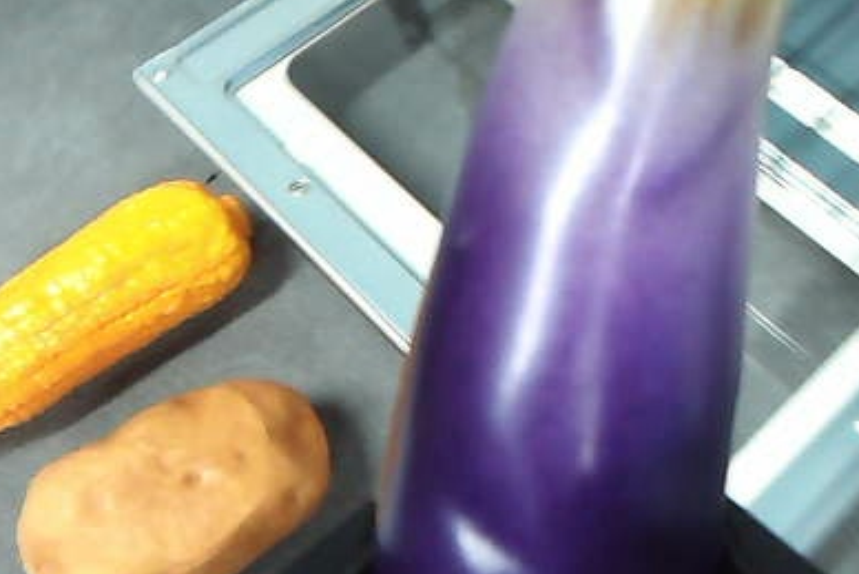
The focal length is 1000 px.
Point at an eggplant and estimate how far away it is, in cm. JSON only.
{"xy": [559, 439], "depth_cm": 8.6}
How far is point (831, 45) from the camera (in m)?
0.40
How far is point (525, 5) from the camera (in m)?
0.10
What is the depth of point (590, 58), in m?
0.09
